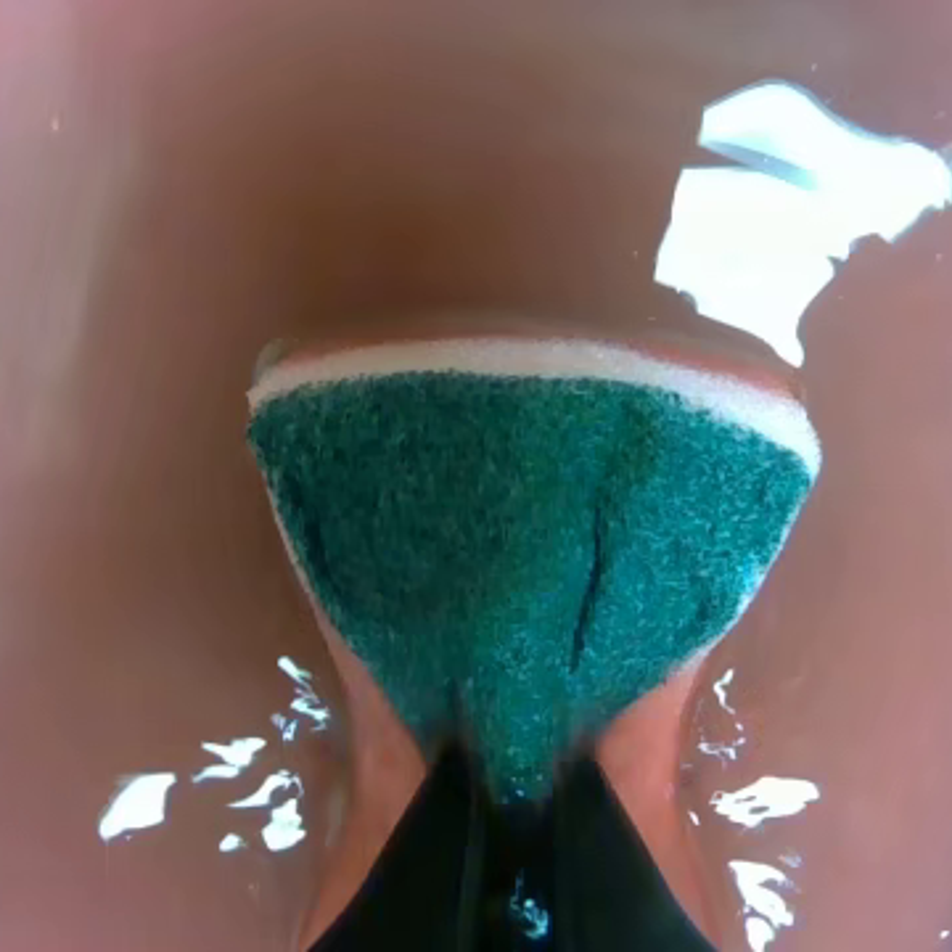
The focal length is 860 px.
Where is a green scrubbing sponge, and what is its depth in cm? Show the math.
Pixel: (538, 490)
Edges: (344, 638), (653, 361)
Span in the image = sqrt((653 - 344)^2 + (638 - 361)^2) = 415 px
Physical span: about 4.0 cm
Distance from the camera = focal length * physical span / span in the image = 860 * 4.0 / 415 = 8.3 cm
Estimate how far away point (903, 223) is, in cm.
9.7
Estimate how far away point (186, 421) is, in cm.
10.1
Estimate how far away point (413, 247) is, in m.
0.097
